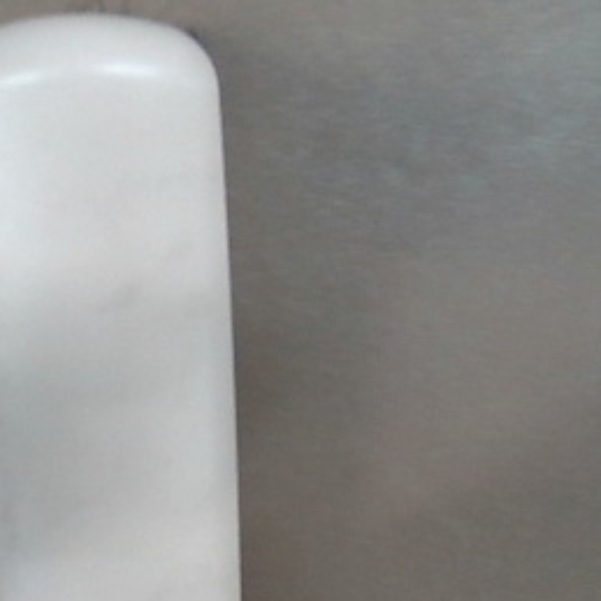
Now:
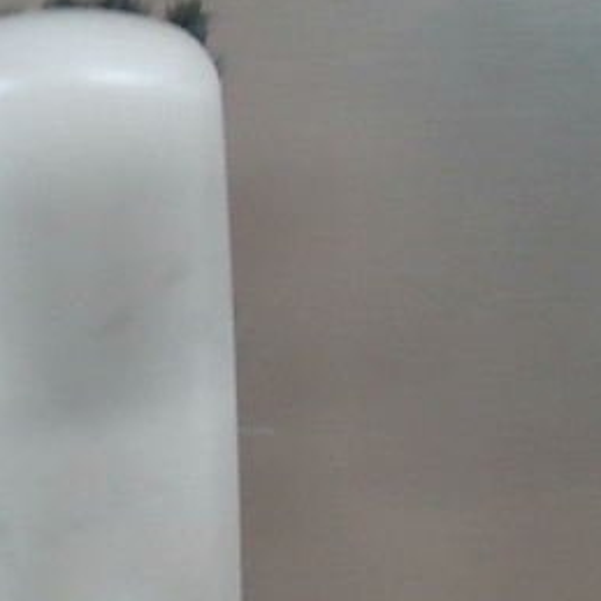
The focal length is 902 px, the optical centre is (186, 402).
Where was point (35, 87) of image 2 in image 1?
moved
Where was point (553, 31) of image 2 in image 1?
out of view
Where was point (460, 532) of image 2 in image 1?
out of view
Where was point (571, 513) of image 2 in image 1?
out of view
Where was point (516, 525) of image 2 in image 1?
out of view
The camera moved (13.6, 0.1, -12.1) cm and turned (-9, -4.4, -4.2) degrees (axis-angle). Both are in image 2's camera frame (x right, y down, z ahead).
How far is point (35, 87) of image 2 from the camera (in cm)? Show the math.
Same point in image 1: it moved, so can't triangulate
Depth ≈ 10.6 cm
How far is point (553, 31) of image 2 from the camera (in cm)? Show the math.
Same point in image 1: out of view, so can't triangulate
Depth ≈ 25.4 cm
